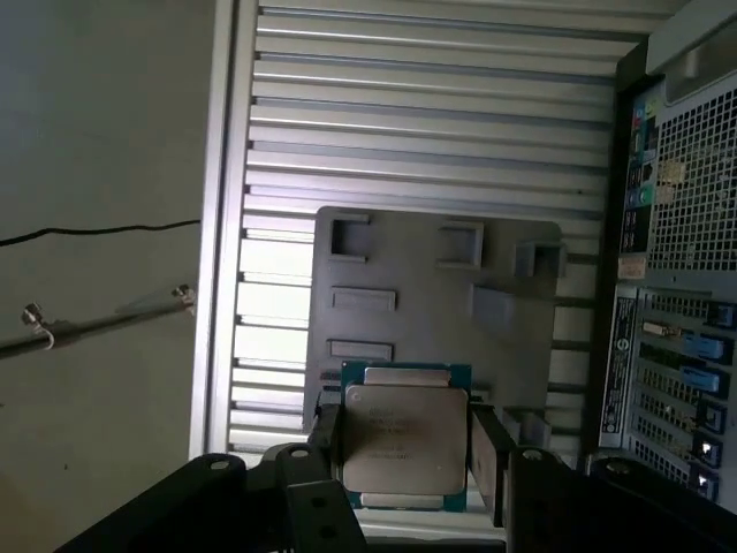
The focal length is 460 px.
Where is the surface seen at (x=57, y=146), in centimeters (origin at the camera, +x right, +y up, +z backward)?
(-86.3, 37.3, -124.2)

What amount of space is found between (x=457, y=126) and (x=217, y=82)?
0.719 ft

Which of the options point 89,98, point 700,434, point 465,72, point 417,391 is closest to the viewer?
point 417,391

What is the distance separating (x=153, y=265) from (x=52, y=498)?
0.740 metres

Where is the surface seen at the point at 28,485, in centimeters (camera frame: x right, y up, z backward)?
(-98.0, -58.4, -129.3)

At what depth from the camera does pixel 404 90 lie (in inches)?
15.95

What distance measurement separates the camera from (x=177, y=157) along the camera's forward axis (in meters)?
1.239

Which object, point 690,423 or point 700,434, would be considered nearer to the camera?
point 700,434

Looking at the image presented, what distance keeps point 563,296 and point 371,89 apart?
0.834 feet

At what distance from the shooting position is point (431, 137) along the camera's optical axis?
40.6 cm

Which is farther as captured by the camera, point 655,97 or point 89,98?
point 89,98

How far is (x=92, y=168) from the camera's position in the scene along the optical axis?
1.244m

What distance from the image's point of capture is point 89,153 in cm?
124.2

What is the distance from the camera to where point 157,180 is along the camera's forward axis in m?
1.242

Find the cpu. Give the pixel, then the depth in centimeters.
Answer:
[402,444], 15.7 centimeters

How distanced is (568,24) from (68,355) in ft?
4.621

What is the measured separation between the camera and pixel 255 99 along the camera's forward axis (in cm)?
41.1

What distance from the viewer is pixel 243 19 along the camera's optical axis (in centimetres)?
40.6
